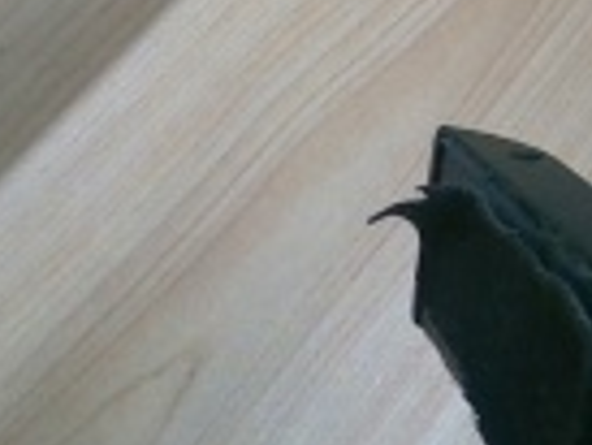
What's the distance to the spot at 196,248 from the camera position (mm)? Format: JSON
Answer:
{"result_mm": 181}
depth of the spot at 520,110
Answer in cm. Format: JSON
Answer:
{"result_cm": 21.3}
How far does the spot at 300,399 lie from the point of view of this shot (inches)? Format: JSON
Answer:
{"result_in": 7.0}
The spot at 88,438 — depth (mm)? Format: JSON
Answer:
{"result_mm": 163}
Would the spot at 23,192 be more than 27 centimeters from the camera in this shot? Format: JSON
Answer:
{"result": false}
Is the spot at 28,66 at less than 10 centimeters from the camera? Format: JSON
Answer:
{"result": false}
